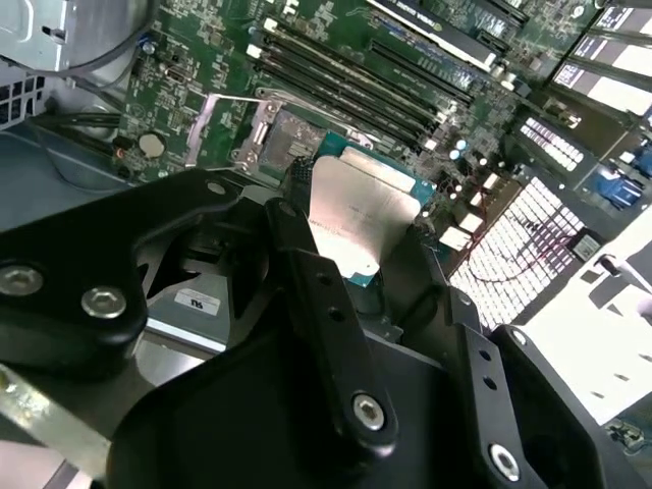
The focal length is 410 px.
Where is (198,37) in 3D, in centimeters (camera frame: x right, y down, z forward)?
(-9.2, -15.0, 29.4)

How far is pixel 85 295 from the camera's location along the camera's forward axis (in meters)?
0.062

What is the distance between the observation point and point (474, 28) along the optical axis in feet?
0.929

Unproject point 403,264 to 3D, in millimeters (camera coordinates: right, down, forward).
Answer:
(28, 8, 145)

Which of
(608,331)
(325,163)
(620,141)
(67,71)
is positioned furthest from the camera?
(608,331)

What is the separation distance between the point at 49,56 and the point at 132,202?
0.679 ft

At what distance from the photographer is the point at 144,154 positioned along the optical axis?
34.0cm

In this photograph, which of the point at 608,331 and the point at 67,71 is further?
the point at 608,331

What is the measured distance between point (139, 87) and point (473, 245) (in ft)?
0.981

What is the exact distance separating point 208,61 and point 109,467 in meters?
0.306

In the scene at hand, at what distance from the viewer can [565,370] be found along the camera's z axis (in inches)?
19.80

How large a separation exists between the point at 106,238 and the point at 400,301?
0.093m

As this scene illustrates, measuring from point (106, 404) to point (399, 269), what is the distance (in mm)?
106

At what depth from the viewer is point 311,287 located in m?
0.081

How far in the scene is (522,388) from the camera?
0.098 m

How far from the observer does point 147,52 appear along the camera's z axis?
0.298m

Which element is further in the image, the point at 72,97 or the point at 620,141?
the point at 72,97

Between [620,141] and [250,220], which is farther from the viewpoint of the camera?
[620,141]

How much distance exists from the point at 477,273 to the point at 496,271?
0.024 metres

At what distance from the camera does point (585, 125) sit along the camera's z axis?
0.243m

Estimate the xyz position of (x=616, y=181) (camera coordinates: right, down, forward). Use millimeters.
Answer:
(159, -33, 217)

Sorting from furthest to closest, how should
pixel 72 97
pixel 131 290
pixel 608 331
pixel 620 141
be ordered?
pixel 608 331 → pixel 72 97 → pixel 620 141 → pixel 131 290

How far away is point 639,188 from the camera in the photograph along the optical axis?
0.214m
